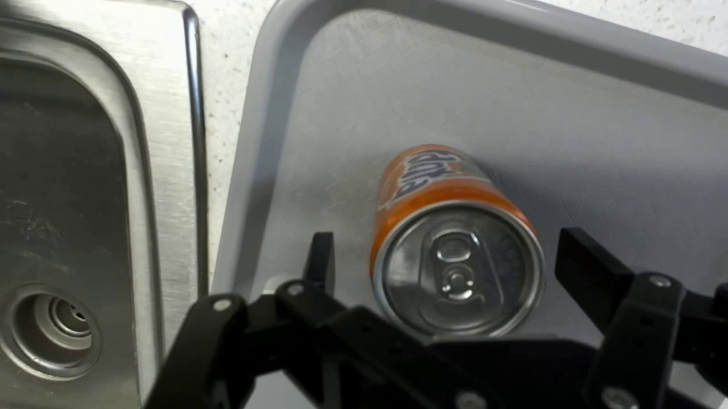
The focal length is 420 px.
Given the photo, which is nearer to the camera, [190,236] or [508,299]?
[508,299]

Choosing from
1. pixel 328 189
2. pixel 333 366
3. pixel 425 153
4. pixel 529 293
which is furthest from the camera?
pixel 328 189

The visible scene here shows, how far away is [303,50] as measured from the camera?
0.20 meters

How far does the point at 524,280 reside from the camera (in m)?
0.15

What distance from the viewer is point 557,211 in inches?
8.98

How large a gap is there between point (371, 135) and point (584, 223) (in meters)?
0.13

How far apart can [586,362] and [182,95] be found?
21.0 centimetres

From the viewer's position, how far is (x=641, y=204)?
8.86 inches

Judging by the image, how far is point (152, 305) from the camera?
0.25 m

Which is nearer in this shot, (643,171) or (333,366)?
(333,366)

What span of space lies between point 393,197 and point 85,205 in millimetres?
200

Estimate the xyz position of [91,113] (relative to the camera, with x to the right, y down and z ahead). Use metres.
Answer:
(-0.153, -0.051, 0.232)

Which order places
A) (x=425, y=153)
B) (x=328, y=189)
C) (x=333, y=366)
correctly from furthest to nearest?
(x=328, y=189) → (x=425, y=153) → (x=333, y=366)

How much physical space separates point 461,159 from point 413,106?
4.2 cm

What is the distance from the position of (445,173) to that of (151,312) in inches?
7.99

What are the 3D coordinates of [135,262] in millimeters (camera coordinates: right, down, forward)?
(-138, 34, 248)

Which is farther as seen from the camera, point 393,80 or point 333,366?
point 393,80

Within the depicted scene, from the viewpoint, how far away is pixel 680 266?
0.23 m

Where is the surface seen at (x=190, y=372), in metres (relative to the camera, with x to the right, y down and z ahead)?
(-0.036, 0.035, 0.086)

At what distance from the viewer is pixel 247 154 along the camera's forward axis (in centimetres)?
20.7

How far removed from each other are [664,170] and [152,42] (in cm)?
27.1

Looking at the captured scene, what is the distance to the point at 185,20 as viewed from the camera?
0.671 feet

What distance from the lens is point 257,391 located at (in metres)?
0.27
